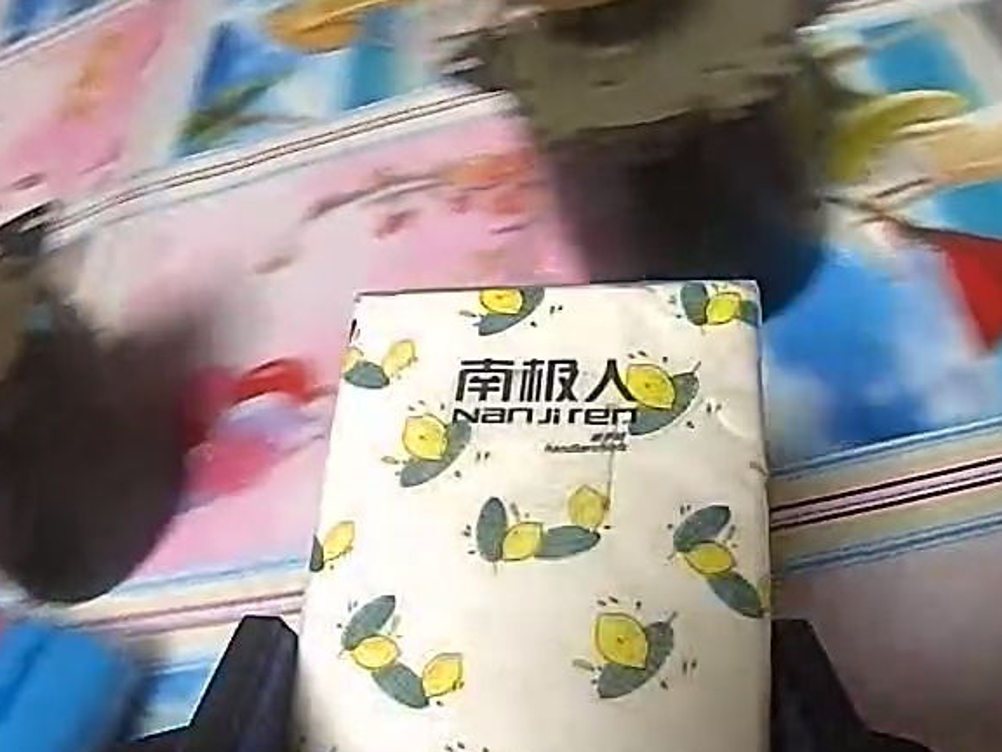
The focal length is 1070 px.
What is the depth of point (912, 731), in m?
0.15
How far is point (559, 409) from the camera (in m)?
0.12
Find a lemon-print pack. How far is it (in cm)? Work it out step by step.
Pixel: (538, 592)
Endpoints: (306, 589), (771, 592)
Size in the image = sqrt((771 - 306)^2 + (592 - 589)^2) = 465 px
Actual size ≈ 5.1 cm
Depth = focal length * actual size / size in the image = 1070 * 5.1 / 465 = 11.7 cm
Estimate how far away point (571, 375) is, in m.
0.13
